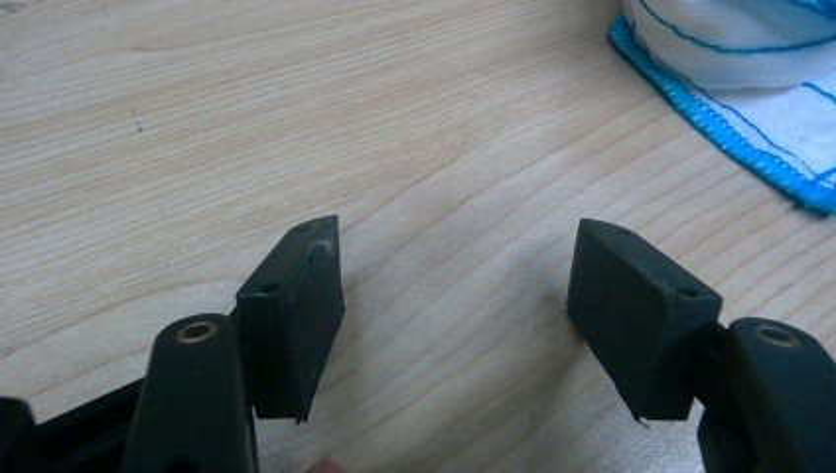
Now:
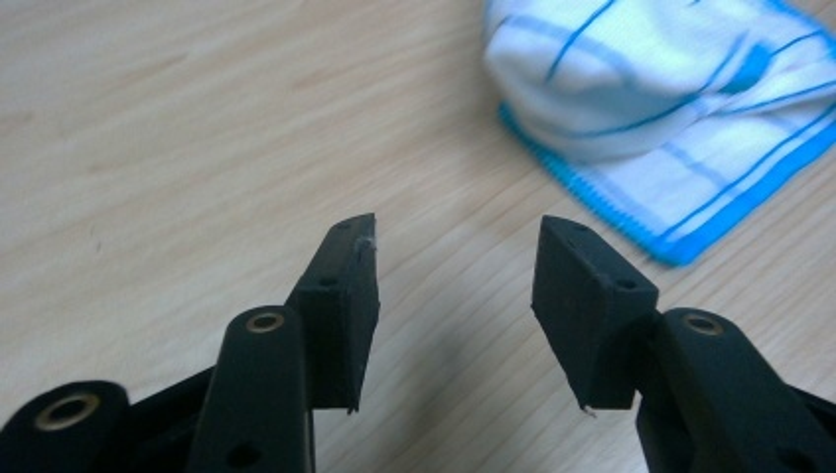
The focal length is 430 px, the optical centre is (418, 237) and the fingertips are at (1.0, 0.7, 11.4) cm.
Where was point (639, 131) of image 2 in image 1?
[799, 54]
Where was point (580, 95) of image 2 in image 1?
[737, 1]
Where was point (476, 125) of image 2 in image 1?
[583, 45]
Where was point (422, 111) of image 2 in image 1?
[521, 25]
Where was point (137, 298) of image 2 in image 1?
[180, 188]
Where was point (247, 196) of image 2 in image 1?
[314, 92]
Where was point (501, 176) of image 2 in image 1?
[614, 100]
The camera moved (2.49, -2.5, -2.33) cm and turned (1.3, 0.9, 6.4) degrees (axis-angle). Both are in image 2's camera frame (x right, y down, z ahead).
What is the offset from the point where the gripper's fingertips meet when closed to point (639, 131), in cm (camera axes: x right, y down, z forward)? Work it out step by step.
Match in image 1: (799, 54)
Lens distortion: small
Without the rotation = (799, 54) rotated by (-1.3, -0.9, -6.4) degrees = (762, 28)
Disparity in x = 762 - 639 = 123 px
Pixels from centre = 762 - 418 = 344 px
Depth = (focal length × move right - pixels from centre × move ahead) / disparity = (430 × 2.49 - 344 × (-2.33)) / 123 = (1070.7 - (-801.52)) / 123 = 1872.22 / 123 = 15.2 cm
Right of the camera = (x - centre x) × depth / focal length = (639 - 418) × 15.2 / 430 = 7.8 cm
Down from the camera = (y - centre y) × depth / focal length = (131 - 237) × 15.2 / 430 = -3.7 cm
Offset = (right, down, depth) - fingertips = (7.8, -3.7, 15.2) - (1.0, 0.7, 11.4) = (6.8, -4.4, 3.8) cm
Between the fingers? no
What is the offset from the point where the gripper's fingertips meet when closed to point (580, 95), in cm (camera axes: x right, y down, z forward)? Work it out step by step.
Match in image 1: (737, 1)
Lens distortion: small
Without the rotation = (737, 1) rotated by (-1.3, -0.9, -6.4) degrees = (696, -17)
Disparity in x = 696 - 580 = 116 px
Pixels from centre = 696 - 418 = 278 px
Depth = (focal length × move right - pixels from centre × move ahead) / disparity = (430 × 2.49 - 278 × (-2.33)) / 116 = (1070.7 - (-647.74)) / 116 = 1718.44 / 116 = 14.8 cm
Right of the camera = (x - centre x) × depth / focal length = (580 - 418) × 14.8 / 430 = 5.6 cm
Down from the camera = (y - centre y) × depth / focal length = (95 - 237) × 14.8 / 430 = -4.9 cm
Offset = (right, down, depth) - fingertips = (5.6, -4.9, 14.8) - (1.0, 0.7, 11.4) = (4.6, -5.6, 3.4) cm
Between the fingers? no
